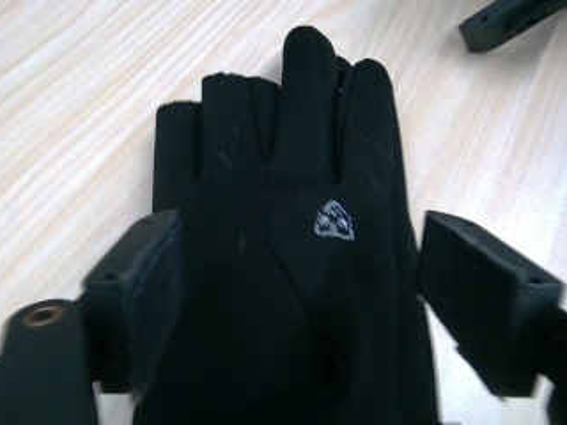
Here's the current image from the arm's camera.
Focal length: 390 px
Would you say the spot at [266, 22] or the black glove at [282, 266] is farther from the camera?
The spot at [266, 22]
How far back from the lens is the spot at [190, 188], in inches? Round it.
6 in
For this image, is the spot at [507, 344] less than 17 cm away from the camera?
Yep
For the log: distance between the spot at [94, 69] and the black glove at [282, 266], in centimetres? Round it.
14 cm
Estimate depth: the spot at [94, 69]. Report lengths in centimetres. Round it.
19 cm
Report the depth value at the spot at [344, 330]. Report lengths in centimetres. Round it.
12 cm
